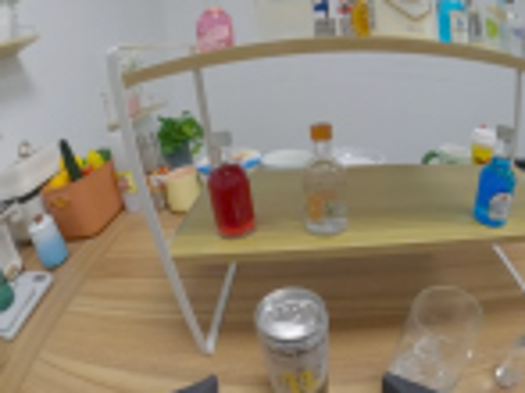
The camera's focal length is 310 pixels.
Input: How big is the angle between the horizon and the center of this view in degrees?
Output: 24
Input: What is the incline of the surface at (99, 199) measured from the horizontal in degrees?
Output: 82
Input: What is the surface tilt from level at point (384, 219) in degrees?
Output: 1
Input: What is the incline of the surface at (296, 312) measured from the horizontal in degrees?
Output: 2
